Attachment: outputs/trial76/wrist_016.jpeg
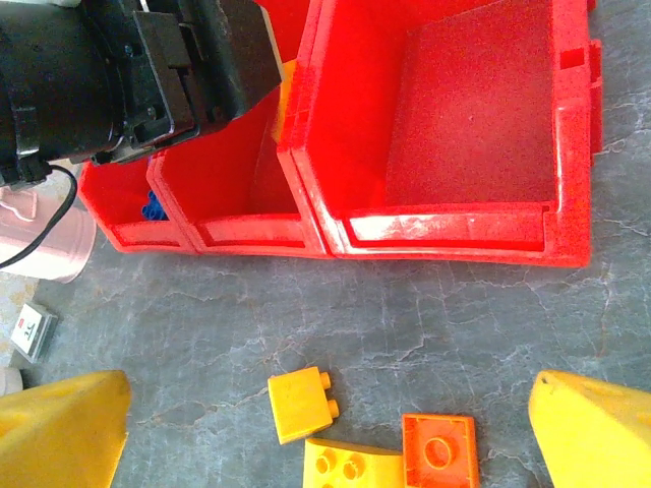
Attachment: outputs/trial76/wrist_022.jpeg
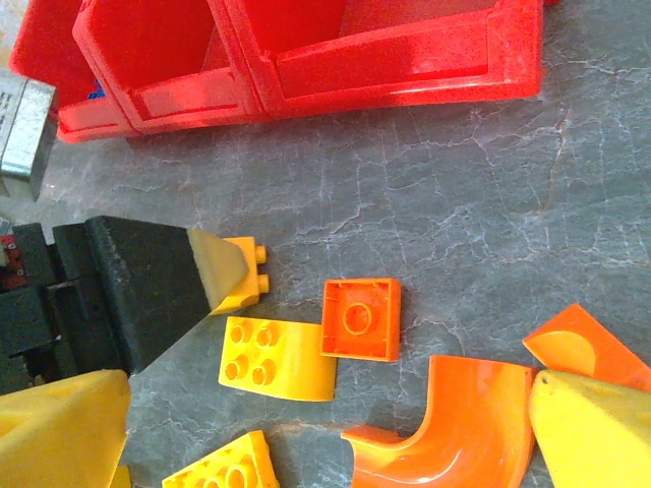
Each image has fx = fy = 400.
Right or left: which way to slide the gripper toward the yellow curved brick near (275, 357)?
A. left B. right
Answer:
A. left
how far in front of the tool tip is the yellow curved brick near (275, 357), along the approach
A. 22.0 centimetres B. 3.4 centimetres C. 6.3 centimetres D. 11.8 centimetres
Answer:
C. 6.3 centimetres
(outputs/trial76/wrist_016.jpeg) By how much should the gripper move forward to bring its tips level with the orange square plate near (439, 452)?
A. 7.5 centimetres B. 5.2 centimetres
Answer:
B. 5.2 centimetres
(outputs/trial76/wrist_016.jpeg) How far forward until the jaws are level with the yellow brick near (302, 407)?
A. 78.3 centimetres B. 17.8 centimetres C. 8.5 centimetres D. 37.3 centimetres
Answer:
C. 8.5 centimetres
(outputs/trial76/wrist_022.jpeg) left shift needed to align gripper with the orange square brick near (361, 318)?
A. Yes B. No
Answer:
B. No
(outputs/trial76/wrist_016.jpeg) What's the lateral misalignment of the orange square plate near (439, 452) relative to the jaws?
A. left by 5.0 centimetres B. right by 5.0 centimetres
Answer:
B. right by 5.0 centimetres
